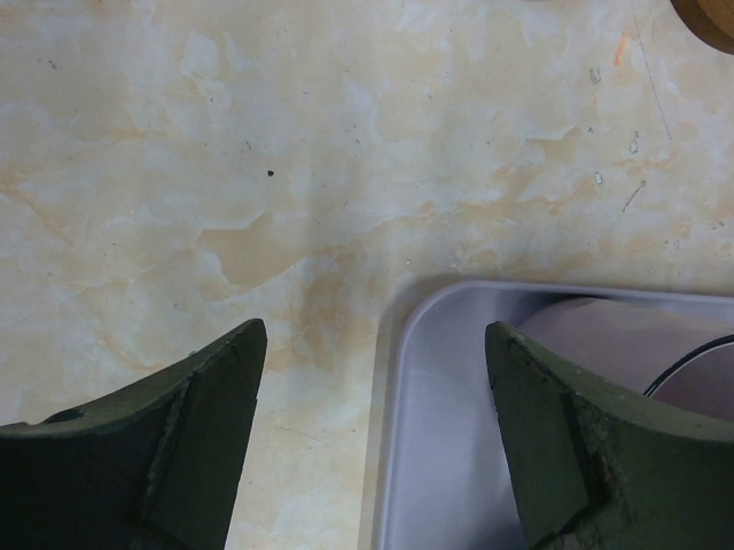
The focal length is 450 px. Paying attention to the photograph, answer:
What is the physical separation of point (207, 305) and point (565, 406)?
5.85 inches

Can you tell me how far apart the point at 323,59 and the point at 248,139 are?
46 mm

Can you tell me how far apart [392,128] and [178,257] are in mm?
105

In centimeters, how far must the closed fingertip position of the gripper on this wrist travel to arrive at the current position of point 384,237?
6.1

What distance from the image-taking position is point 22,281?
174 mm

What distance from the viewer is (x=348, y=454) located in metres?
0.208

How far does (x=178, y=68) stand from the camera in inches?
6.88

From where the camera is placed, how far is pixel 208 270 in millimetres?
186

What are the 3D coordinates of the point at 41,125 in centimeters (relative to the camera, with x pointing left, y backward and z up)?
(12.6, -16.8, 5.7)

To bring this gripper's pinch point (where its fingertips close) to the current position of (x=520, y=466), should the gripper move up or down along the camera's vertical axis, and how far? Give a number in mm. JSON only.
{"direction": "down", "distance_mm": 30}

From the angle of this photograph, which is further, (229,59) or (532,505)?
(229,59)

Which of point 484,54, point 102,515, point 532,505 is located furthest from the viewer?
point 484,54

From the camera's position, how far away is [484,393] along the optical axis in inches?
8.44

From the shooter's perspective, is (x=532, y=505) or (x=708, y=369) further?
(x=708, y=369)

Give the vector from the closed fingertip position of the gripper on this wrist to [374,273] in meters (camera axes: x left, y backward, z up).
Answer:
(0.000, -0.051, 0.020)

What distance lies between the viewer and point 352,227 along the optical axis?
195mm

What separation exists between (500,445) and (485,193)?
123 mm

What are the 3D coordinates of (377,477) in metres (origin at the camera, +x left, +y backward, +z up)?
(-0.002, -0.212, -0.096)

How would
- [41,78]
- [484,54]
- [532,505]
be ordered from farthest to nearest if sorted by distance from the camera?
1. [484,54]
2. [41,78]
3. [532,505]

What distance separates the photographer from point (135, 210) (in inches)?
7.01

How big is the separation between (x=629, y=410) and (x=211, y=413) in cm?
8.6

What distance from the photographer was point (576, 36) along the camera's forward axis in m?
0.203

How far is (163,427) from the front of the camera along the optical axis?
0.081m

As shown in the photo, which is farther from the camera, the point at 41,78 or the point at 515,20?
the point at 515,20

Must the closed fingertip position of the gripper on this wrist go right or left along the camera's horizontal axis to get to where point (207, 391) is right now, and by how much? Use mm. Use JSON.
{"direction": "left", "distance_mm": 38}

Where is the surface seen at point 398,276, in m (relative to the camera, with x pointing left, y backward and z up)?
(-0.012, -0.202, 0.000)

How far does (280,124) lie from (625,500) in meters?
0.170
